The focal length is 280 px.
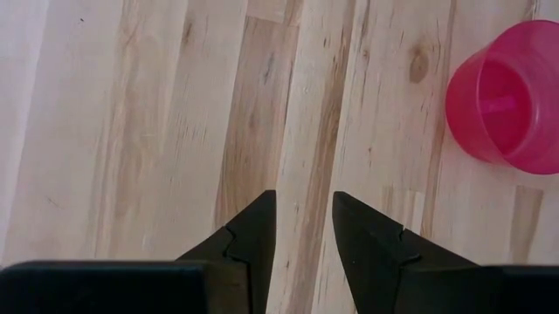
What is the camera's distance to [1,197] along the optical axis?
0.19 meters

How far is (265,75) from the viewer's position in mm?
222

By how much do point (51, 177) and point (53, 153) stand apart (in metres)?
0.02

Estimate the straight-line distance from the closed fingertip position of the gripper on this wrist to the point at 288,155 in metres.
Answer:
0.12

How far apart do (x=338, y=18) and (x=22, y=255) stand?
0.29 meters

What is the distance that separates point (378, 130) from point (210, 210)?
0.15 m

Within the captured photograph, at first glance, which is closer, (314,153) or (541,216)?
(314,153)

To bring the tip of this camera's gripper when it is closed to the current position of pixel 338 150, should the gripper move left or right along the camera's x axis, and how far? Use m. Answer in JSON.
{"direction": "right", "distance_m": 0.036}

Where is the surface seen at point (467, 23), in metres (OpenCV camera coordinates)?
(0.169, -0.125, 0.254)

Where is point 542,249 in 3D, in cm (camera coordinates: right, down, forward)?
(24.8, 8.5, 26.6)

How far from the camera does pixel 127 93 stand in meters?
0.20

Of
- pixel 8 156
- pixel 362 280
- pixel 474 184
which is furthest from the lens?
pixel 474 184

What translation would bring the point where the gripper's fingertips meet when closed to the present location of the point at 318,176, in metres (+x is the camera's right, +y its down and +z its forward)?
(0.019, -0.006, 0.118)

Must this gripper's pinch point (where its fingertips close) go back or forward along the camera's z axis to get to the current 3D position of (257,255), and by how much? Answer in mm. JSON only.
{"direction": "back", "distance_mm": 45}

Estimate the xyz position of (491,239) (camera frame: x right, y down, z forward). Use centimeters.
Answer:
(19.2, 7.3, 25.6)

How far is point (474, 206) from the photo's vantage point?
0.25 meters

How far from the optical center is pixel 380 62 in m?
0.24

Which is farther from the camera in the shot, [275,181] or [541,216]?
[541,216]

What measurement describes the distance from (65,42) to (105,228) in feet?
0.44

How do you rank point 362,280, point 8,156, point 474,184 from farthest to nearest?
point 474,184
point 8,156
point 362,280

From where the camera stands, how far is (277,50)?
0.22 m

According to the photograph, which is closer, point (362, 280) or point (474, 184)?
point (362, 280)

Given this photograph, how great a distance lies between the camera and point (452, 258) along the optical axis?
59 mm

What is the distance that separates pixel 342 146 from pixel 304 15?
11.1 centimetres

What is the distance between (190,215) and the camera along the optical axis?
0.21 meters

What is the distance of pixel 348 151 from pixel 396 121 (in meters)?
0.05

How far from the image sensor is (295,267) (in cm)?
22.3
